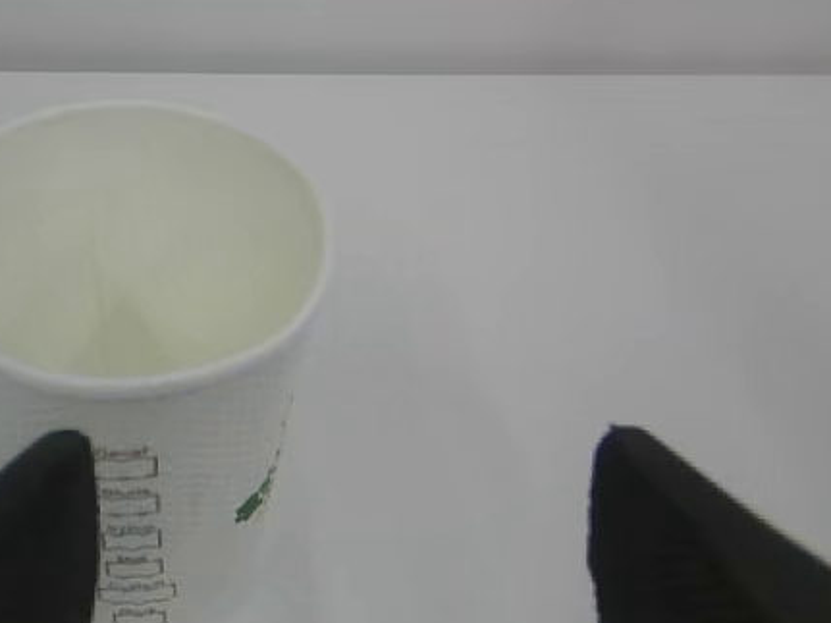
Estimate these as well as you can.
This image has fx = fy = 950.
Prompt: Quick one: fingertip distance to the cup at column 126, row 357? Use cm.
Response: about 15.1 cm

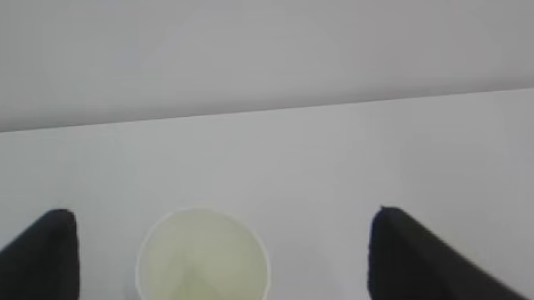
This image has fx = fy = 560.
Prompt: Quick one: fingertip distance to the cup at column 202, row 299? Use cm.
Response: about 32.7 cm

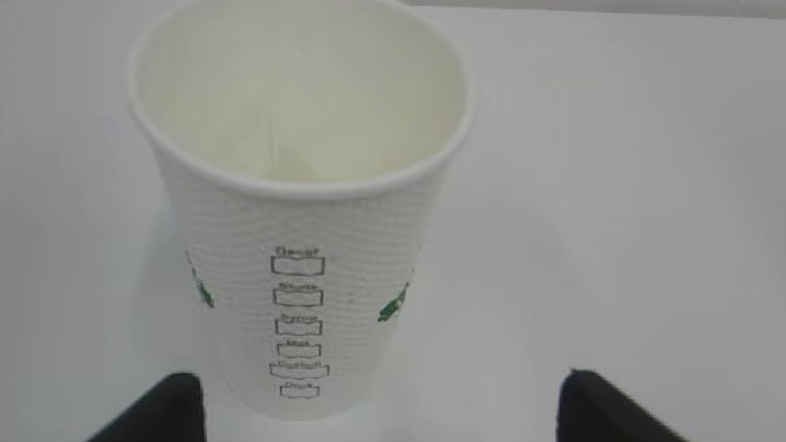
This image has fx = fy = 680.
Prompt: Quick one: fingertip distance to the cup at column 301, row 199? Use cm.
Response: about 4.6 cm

